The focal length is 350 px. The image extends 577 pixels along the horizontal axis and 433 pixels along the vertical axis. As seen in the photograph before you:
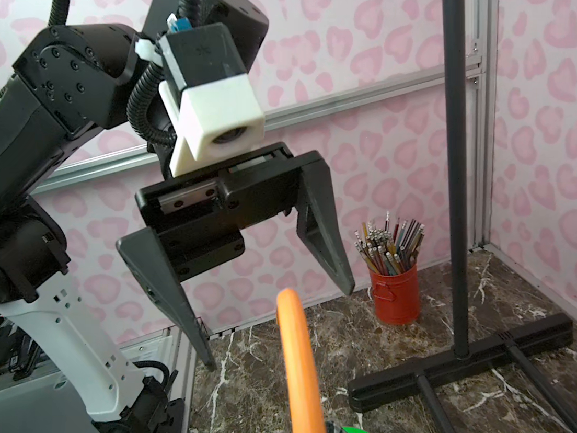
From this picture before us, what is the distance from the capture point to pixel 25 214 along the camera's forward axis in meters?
0.409

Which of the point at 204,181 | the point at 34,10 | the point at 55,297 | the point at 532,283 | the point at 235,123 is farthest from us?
the point at 532,283

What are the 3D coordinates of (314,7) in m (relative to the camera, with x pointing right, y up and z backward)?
(0.051, 0.351, -0.646)

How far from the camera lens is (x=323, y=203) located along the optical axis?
0.718ft

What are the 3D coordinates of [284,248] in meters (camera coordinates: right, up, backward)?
(-0.005, -0.072, -0.822)

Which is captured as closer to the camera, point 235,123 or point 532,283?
point 235,123

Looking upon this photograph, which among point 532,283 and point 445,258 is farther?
point 445,258

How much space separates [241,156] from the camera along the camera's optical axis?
224 millimetres

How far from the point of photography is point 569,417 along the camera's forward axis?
0.429 meters

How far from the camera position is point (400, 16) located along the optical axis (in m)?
0.666

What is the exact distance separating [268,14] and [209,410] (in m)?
0.666

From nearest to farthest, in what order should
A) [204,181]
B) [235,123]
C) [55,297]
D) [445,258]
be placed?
1. [235,123]
2. [204,181]
3. [55,297]
4. [445,258]

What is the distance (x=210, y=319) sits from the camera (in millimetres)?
867

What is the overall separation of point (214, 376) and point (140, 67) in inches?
23.02

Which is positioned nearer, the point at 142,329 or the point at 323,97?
the point at 323,97

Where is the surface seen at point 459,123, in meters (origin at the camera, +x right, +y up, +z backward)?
(0.197, 0.099, -0.391)

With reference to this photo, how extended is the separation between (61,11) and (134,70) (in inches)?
2.20

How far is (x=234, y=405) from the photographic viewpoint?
0.623 metres

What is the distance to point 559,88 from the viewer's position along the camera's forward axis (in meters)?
0.557

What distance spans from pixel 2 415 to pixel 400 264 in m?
0.847

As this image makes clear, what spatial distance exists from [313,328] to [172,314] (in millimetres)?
582

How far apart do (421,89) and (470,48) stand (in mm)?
116

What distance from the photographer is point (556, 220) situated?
62.1 centimetres
